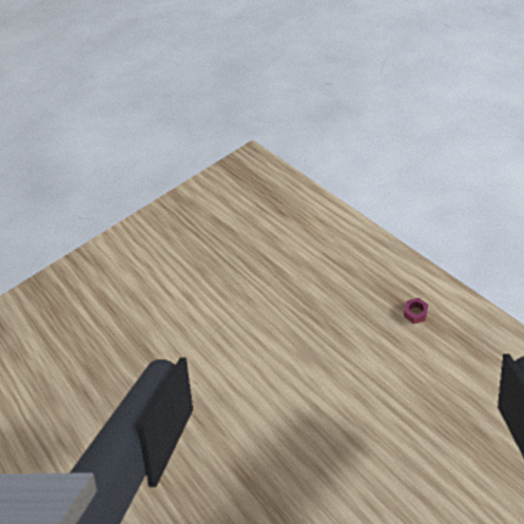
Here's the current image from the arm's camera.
(1) What's the distance between the gripper's fingertips and the nut?
Solution: Around 80 millimetres, I'd say.
(2) How far apart sideways are the gripper tips and the surface at [37, 163], and in what direction?
Solution: I'd say 185 millimetres to the left.
(3) How much must you move, and which ways, to put your fingers on the surface at [148, 244]?
Solution: The surface at [148, 244] is 99 millimetres to the left, 11 millimetres up and 116 millimetres forward.
(4) in gripper-cam coordinates, is the surface at [37, 163] an up move or a down move?
Solution: Go up.
(5) Report the distance the surface at [37, 163] lies ahead of the fingertips along the gripper's heading.
Solution: Close to 178 millimetres.
